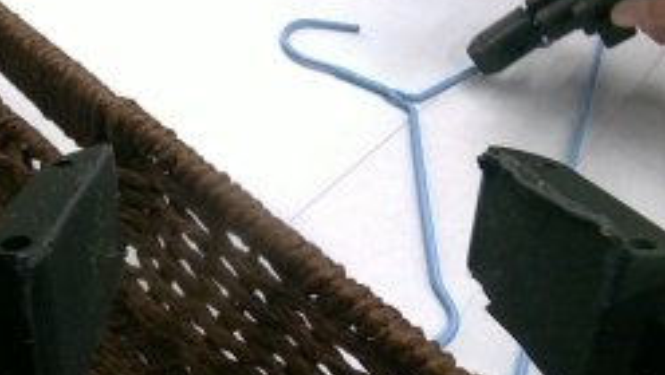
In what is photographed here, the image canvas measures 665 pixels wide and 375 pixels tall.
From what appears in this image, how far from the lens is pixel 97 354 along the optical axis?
0.218m

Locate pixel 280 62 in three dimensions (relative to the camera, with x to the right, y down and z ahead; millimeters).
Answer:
(-34, -78, 374)

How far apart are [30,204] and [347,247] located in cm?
21.5

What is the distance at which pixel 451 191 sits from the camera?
1.096 ft

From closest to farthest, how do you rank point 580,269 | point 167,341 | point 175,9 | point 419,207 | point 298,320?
point 580,269 → point 298,320 → point 167,341 → point 419,207 → point 175,9

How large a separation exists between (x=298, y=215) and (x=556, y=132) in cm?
19.0

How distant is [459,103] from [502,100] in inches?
1.28

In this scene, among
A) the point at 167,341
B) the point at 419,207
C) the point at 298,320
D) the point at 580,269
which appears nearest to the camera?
the point at 580,269

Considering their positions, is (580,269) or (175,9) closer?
(580,269)

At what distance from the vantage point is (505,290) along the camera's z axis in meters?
0.107

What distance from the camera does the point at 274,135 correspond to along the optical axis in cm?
33.0

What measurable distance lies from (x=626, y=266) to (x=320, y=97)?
0.291 metres

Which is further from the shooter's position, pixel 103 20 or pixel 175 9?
pixel 175 9

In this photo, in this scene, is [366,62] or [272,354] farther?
[366,62]

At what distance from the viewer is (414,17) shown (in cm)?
44.2

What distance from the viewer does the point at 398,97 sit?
374 mm

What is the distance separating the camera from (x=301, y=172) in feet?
1.037

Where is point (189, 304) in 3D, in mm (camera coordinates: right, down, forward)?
(-46, 37, 178)

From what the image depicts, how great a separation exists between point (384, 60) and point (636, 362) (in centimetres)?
33.3

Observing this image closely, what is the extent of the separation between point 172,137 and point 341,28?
0.277 meters

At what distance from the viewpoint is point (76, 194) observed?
0.087 metres

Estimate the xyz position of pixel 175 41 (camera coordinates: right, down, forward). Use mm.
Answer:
(-99, -91, 364)

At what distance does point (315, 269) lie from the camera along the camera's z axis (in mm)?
135
